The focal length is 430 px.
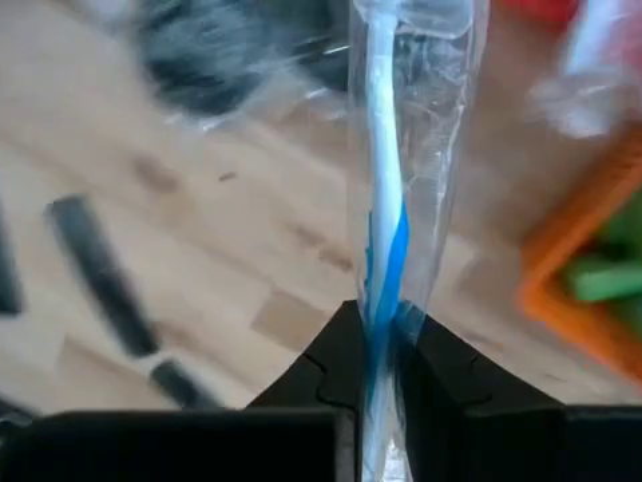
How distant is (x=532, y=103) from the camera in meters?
0.229

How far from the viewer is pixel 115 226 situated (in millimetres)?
297

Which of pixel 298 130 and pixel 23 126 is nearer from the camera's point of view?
pixel 298 130

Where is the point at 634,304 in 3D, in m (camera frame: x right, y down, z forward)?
(0.174, 0.035, 0.231)

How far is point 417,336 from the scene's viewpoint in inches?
3.22

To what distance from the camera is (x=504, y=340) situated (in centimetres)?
28.3

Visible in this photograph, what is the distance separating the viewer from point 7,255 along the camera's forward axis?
0.319 meters

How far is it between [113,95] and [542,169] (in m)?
0.256

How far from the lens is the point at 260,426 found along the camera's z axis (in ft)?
0.114

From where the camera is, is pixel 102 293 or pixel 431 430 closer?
pixel 431 430

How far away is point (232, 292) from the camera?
30.2cm

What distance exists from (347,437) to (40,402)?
420 mm

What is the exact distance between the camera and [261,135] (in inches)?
10.20

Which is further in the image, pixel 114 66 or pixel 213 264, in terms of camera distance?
pixel 213 264

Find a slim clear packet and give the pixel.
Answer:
(388, 189)

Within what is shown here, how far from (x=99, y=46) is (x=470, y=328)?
0.286 m

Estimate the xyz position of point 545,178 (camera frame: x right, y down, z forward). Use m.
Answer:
(0.129, -0.036, 0.242)

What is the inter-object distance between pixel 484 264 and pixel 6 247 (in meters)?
0.330
